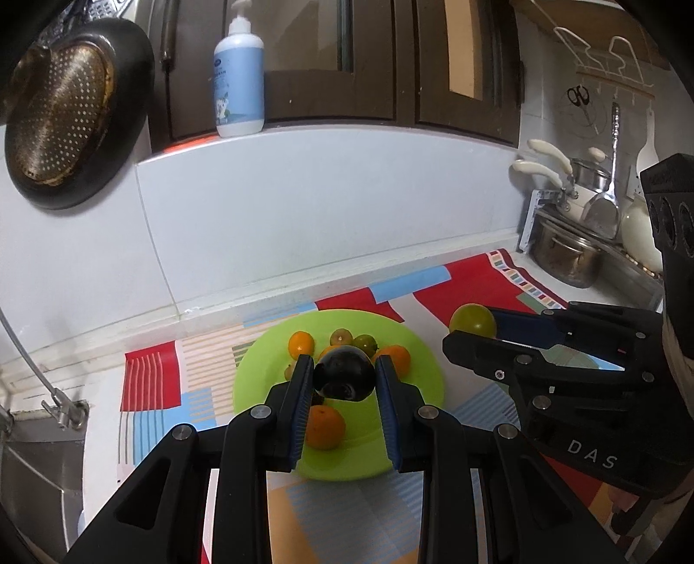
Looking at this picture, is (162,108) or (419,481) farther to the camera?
(162,108)

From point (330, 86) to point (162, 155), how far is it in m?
0.24

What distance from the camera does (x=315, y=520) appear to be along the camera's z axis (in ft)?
0.51

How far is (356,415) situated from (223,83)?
1.221 feet

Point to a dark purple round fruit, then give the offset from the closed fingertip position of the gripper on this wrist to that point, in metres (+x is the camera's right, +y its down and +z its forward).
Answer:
(345, 380), offset (0.001, 0.000, -0.026)

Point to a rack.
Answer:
[531,219]

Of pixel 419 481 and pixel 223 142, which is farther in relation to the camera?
pixel 223 142

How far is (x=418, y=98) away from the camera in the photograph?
0.35 m

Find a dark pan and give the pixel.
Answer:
[65, 113]

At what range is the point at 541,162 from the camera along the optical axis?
0.46 metres

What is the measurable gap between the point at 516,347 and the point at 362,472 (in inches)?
6.23

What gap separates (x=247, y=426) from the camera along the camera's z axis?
2.65 inches

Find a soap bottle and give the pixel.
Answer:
(239,74)

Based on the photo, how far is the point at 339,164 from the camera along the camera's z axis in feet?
0.98

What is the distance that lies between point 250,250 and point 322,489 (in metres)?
0.27

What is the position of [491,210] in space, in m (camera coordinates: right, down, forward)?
(0.301, -0.172, 0.466)

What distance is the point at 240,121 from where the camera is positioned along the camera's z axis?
0.23 m

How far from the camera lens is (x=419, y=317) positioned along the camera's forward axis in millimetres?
366

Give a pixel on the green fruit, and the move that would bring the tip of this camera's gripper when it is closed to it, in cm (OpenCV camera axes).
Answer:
(472, 320), offset (6.6, -2.1, -0.5)

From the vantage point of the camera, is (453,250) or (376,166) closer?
(376,166)

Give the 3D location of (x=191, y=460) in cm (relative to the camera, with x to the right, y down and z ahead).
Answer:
(-4.2, 4.6, 5.4)

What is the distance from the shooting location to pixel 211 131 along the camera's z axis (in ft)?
0.85

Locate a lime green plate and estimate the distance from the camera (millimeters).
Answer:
(260,382), 260 millimeters
